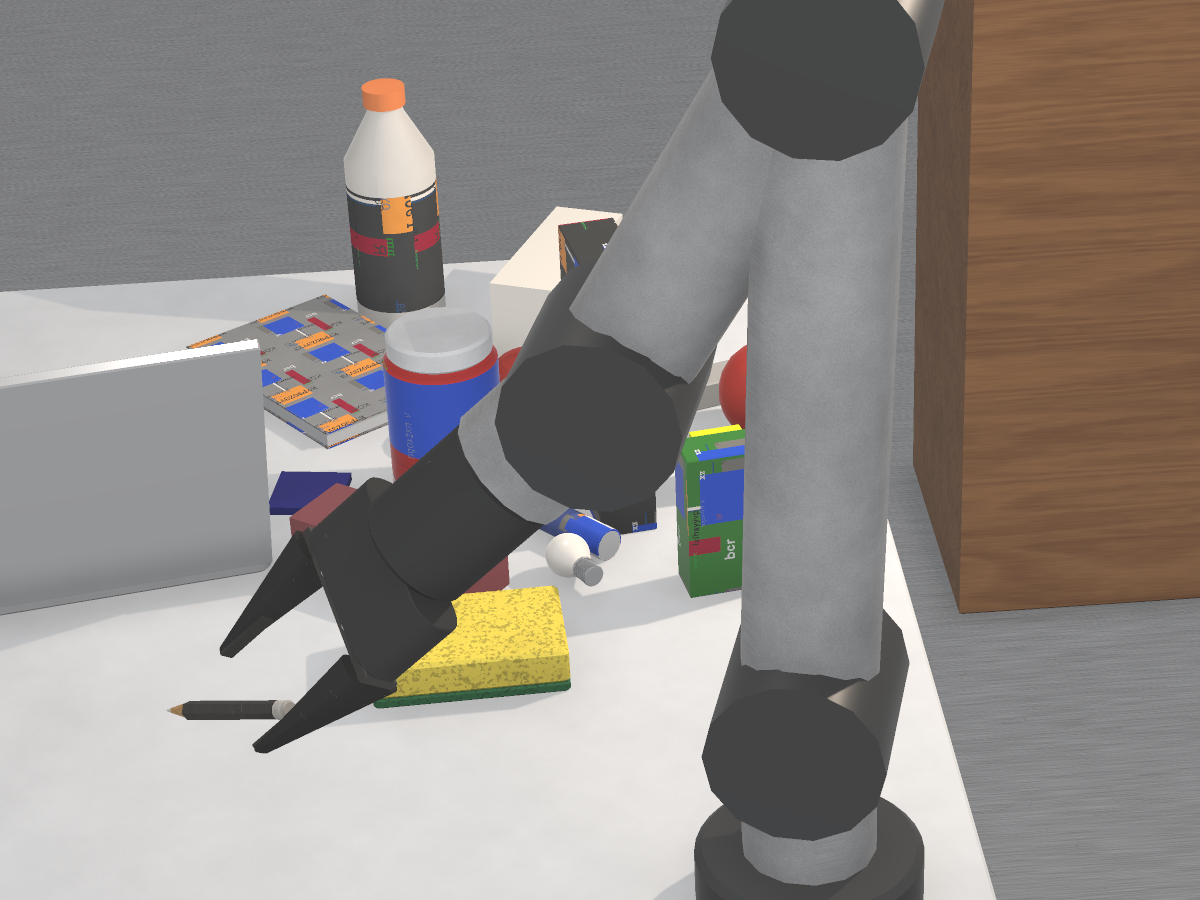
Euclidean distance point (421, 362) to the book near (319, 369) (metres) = 0.23
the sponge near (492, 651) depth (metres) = 1.60
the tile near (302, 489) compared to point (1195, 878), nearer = tile near (302, 489)
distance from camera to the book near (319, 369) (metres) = 1.95
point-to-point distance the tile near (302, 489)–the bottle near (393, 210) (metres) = 0.25
